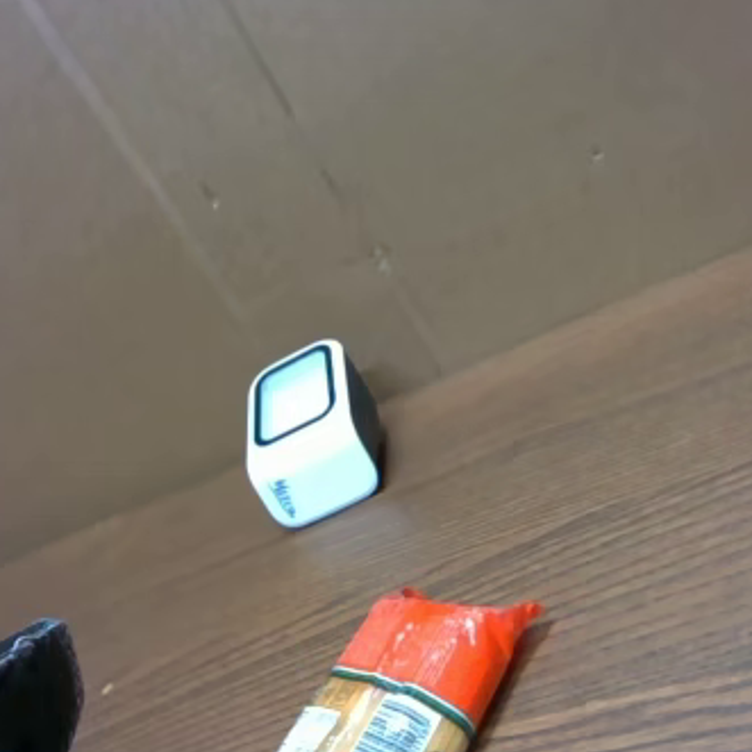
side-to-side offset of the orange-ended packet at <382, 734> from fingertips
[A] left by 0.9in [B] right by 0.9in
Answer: A
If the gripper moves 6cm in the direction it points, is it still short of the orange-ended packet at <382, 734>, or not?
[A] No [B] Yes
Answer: B
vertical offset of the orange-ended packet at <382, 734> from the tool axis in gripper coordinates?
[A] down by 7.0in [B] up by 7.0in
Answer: A
